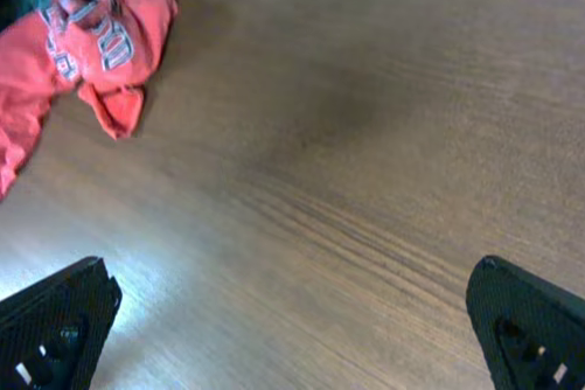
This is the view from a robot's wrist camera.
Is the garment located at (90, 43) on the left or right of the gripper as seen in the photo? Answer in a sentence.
To reach the garment located at (90, 43), the hand has to go left.
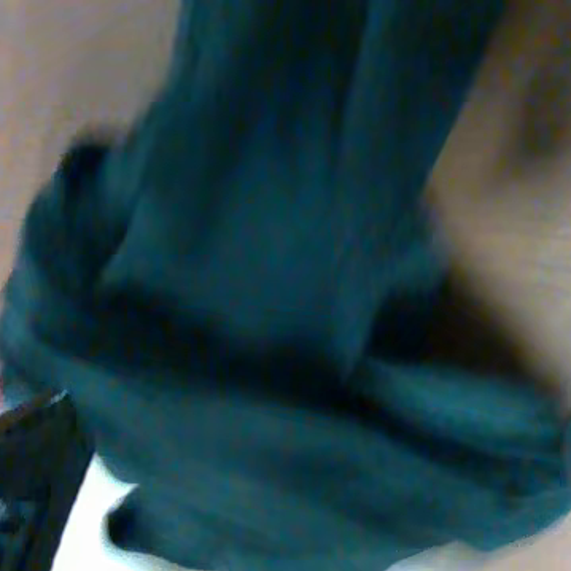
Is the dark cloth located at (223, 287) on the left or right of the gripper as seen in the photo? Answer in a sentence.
To reach the dark cloth located at (223, 287), the hand has to go left.
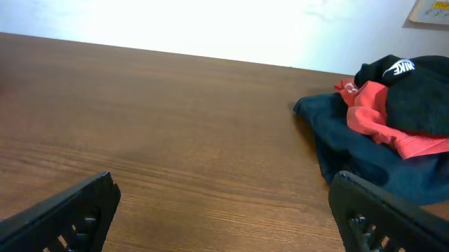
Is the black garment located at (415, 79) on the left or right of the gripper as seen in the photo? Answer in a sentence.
To reach the black garment located at (415, 79), the hand has to go right.
